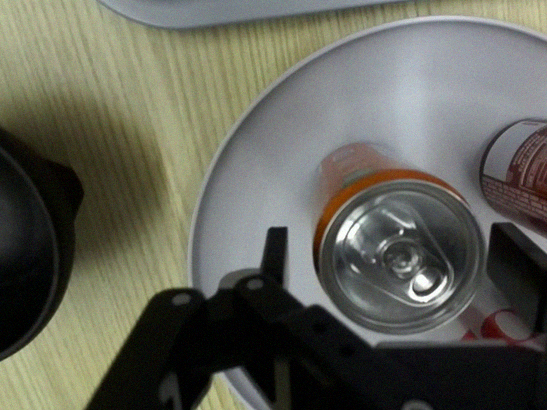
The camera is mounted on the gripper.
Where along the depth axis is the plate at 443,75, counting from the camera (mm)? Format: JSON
{"answer_mm": 219}
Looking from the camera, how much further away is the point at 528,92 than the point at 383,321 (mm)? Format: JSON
{"answer_mm": 75}
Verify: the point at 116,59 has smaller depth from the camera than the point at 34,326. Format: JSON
{"answer": false}
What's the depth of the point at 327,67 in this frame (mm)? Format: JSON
{"answer_mm": 215}
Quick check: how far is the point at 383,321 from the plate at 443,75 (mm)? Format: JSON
{"answer_mm": 139}
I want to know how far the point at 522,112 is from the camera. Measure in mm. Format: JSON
{"answer_mm": 223}
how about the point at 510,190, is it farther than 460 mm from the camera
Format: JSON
{"answer": false}
